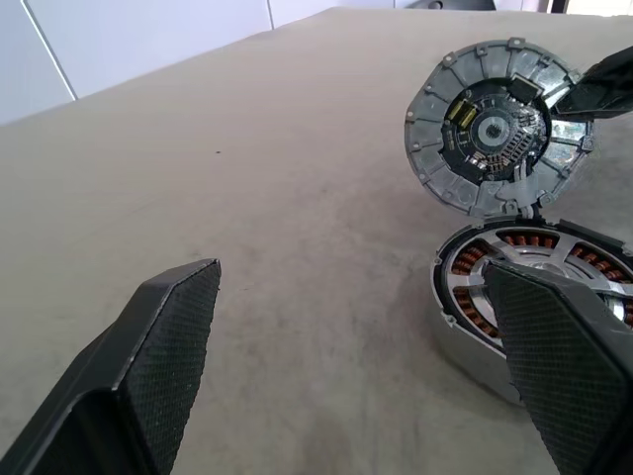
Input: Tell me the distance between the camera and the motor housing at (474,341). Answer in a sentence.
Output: From the lens, the motor housing at (474,341) is about 5.7 inches away.
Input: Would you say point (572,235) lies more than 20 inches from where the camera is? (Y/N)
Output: N
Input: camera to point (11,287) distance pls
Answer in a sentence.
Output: The range from the camera to point (11,287) is 9.4 inches.
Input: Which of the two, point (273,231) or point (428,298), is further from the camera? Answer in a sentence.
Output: In terms of distance to the camera, between point (273,231) and point (428,298) the larger belongs to point (273,231).
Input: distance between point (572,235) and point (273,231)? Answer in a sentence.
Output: The distance separating point (572,235) and point (273,231) is roughly 6.2 inches.
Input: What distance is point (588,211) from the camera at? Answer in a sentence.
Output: From where the picture was taken, point (588,211) is about 8.7 inches away.
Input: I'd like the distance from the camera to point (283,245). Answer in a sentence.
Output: Seen from the camera, point (283,245) lies at a depth of 9.2 inches.
